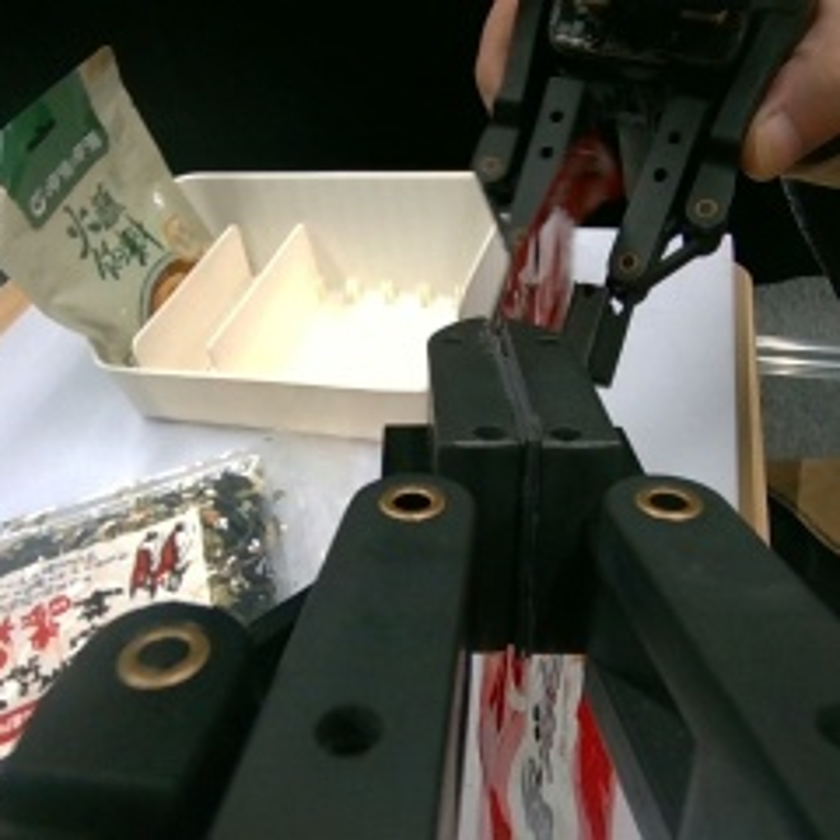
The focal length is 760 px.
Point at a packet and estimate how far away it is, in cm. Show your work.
Location: (64, 201)
Edge pixels: (12, 122), (181, 278)
Apparent span = √((181 - 12)² + (278 - 122)²) = 230 px
Actual span ≈ 12.5 cm
Distance = focal length · actual span / apparent span = 760 · 12.5 / 230 = 41.3 cm
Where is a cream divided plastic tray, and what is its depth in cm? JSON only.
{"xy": [355, 260], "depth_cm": 49.4}
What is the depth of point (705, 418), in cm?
41.0
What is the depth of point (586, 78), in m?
0.202
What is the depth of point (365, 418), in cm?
40.4
